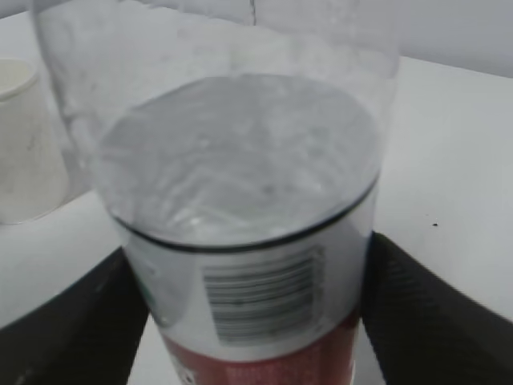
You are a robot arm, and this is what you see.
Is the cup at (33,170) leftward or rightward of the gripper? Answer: left
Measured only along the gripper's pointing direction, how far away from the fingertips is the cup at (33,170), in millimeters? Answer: 117
